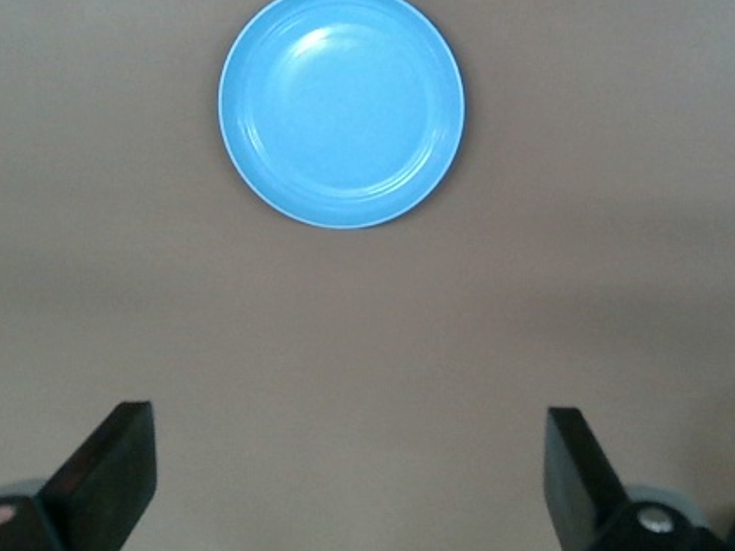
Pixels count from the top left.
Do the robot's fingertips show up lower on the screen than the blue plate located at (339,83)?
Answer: Yes.
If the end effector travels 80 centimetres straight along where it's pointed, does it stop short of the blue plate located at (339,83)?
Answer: No.
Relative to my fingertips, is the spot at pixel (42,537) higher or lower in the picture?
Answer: Lower.
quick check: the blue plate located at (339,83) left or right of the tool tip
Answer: Left.
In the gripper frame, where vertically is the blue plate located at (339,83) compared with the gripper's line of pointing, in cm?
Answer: Up by 9.4 centimetres.
